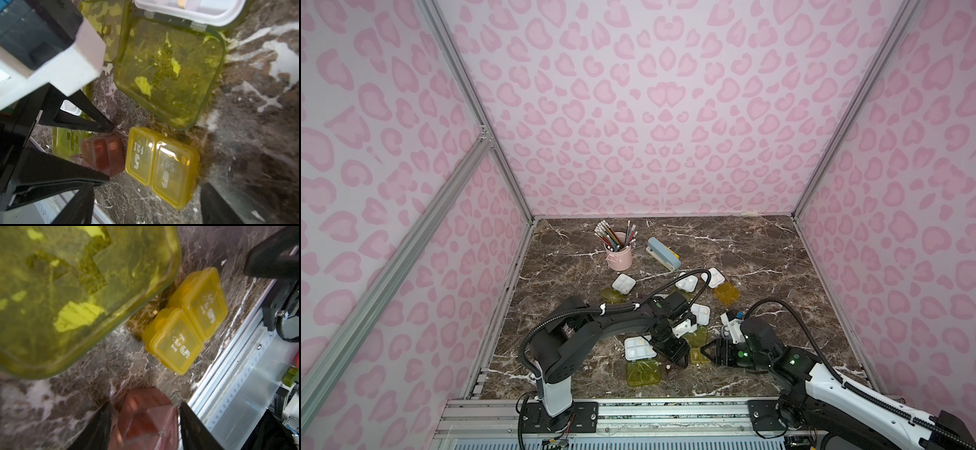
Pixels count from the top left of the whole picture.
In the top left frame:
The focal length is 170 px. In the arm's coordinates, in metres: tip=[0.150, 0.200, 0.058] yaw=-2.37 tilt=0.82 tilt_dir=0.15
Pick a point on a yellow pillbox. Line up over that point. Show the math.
Yellow pillbox: at (163, 168)
Going straight down, the gripper lands at: (173, 173)
Error right in the image ~ -0.009 m
Error up in the image ~ 0.001 m
Image right, in the arm's axes = (cos(yaw), sin(yaw)) = (cos(-2.37), sin(-2.37)) = (-0.717, -0.697)
Image up, in the arm's axes = (-sin(yaw), cos(yaw)) = (0.697, -0.717)
Move = error right * image right + error up * image up = -0.009 * (-0.717, -0.697) + 0.001 * (0.697, -0.717) = (0.007, 0.006) m
Target = tip + move = (0.150, 0.200) + (0.007, 0.006) = (0.157, 0.206) m
Length of the move = sqrt(0.007**2 + 0.006**2) = 0.009 m
Already lined up (within 0.02 m)? 0.009 < 0.02, so yes
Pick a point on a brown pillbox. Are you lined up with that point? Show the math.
Brown pillbox: at (101, 157)
Going straight down, the gripper lands at: (173, 173)
Error right in the image ~ -0.088 m
Error up in the image ~ -0.011 m, after correcting for the viewing angle (in raw pixels, the point is above the landing spot)
Image right, in the arm's axes = (cos(yaw), sin(yaw)) = (cos(-2.37), sin(-2.37)) = (-0.717, -0.697)
Image up, in the arm's axes = (-sin(yaw), cos(yaw)) = (0.697, -0.717)
Move = error right * image right + error up * image up = -0.088 * (-0.717, -0.697) + (-0.011) * (0.697, -0.717) = (0.055, 0.069) m
Target = tip + move = (0.150, 0.200) + (0.055, 0.069) = (0.205, 0.269) m
Length of the move = sqrt(0.055**2 + 0.069**2) = 0.088 m
Lined up (within 0.02 m)? 0.088 >= 0.02, so no
